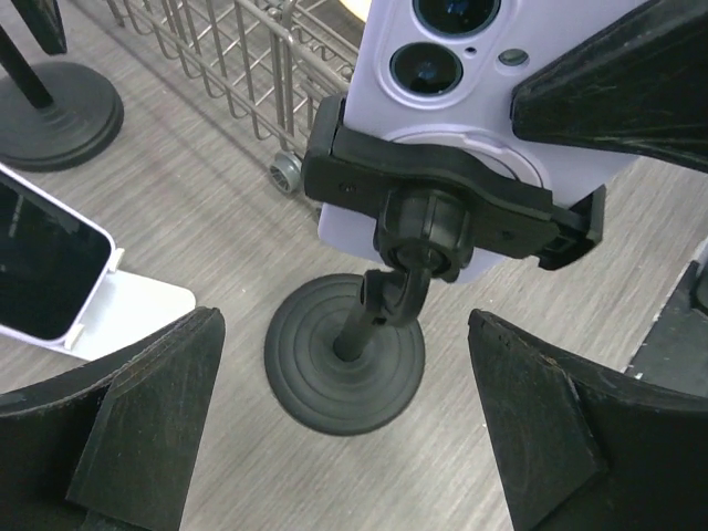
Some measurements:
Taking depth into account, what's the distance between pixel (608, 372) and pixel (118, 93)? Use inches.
17 in
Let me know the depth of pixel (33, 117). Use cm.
35 cm
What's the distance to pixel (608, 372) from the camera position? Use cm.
9 cm
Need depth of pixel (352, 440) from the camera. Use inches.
11 in
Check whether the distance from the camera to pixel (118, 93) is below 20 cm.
no
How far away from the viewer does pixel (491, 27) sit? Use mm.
85 mm
